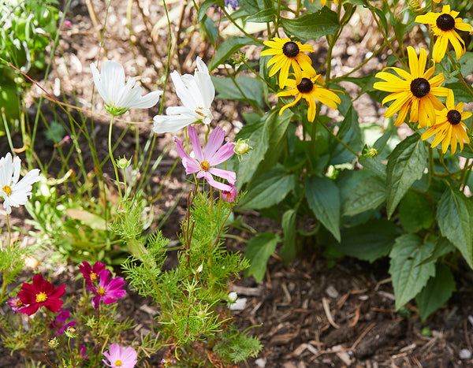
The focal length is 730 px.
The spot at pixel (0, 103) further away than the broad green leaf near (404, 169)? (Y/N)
Y

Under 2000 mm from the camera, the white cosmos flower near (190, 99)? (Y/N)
Y

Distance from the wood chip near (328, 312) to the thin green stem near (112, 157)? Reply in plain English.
About 504 mm, straight-line.

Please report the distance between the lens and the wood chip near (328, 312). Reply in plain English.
Around 1017 mm.

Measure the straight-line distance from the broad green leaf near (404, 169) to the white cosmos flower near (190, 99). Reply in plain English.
Estimated: 274 mm.

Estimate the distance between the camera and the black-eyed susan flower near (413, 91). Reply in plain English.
Around 715 mm.

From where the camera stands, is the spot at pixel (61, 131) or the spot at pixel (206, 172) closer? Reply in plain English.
The spot at pixel (206, 172), by the look of it.

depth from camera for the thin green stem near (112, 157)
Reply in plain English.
I'd say 619 mm.

